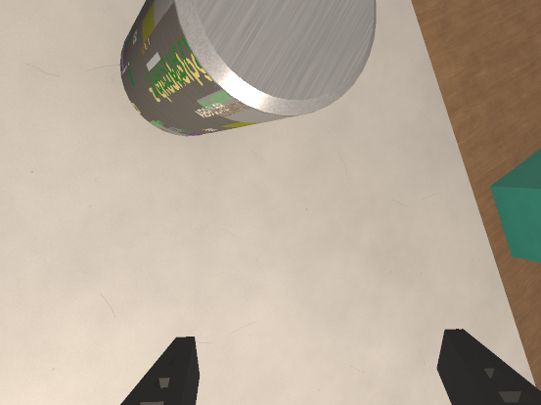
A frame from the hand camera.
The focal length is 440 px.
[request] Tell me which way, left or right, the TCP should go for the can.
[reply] Left
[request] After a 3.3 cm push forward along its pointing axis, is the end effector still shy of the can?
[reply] Yes
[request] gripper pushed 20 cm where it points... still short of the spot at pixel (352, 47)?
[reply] No
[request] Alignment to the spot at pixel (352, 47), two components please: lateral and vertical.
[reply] Right: 1.6 cm / up: 5.2 cm
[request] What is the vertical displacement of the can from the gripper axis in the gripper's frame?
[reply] Up: 5.5 cm
